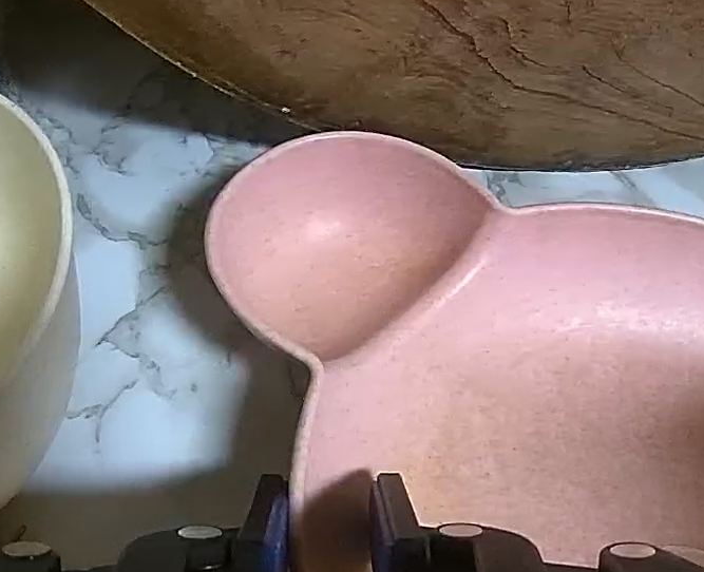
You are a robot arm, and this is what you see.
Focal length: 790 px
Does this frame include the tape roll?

No.

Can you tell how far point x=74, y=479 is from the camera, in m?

About 0.17 meters.

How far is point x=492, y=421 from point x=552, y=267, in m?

About 0.04 meters.

